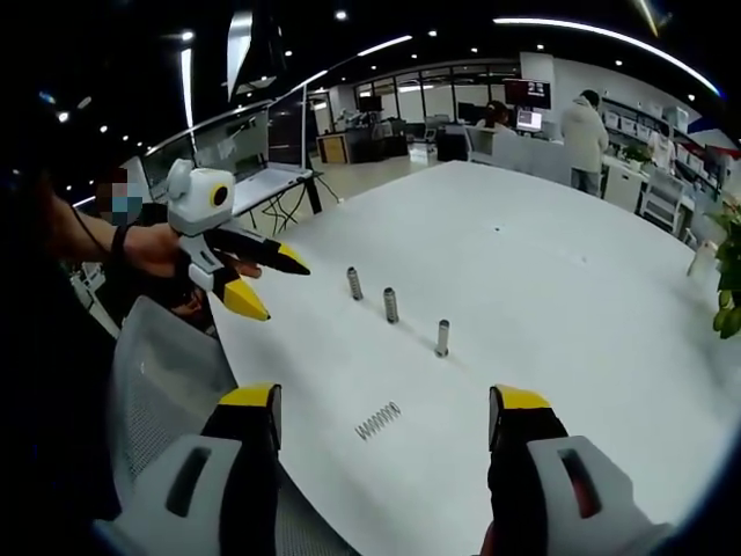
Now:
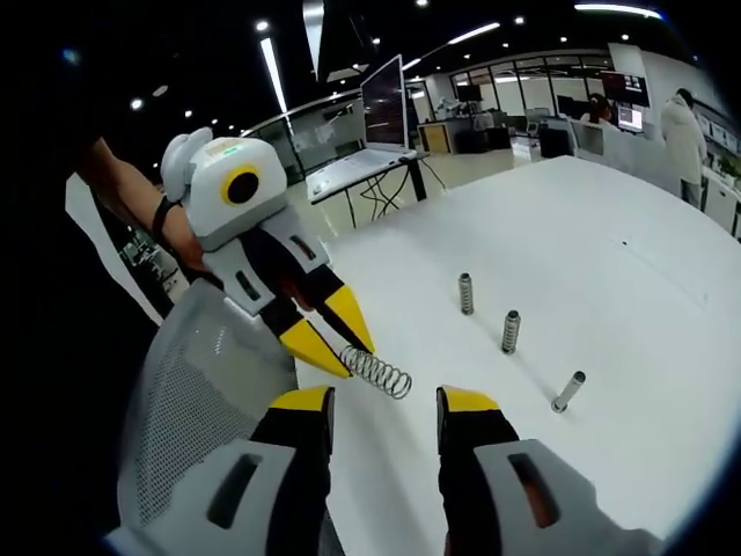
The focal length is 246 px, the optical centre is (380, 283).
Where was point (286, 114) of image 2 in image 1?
[191, 129]
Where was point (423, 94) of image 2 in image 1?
[325, 105]
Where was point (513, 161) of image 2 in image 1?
[409, 167]
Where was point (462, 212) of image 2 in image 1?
[352, 220]
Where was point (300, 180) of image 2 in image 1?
hidden
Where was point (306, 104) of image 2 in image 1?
[211, 119]
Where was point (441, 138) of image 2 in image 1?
[339, 149]
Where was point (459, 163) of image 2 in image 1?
[354, 174]
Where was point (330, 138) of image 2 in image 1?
[231, 153]
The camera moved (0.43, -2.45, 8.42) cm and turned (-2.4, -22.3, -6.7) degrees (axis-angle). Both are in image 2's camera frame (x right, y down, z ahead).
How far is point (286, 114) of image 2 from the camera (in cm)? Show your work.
Match in image 1: (191, 129)
Lens distortion: too large to triangulate
Depth by eye: about 461.2 cm
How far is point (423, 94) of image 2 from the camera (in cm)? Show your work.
Match in image 1: (325, 105)
Lens distortion: too large to triangulate
Depth by eye: about 460.5 cm
